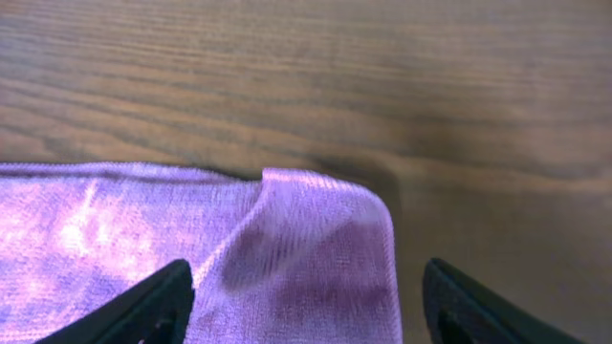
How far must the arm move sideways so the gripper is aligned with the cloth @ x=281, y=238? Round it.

Left 1 cm.

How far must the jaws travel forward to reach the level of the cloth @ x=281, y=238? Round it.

6 cm.

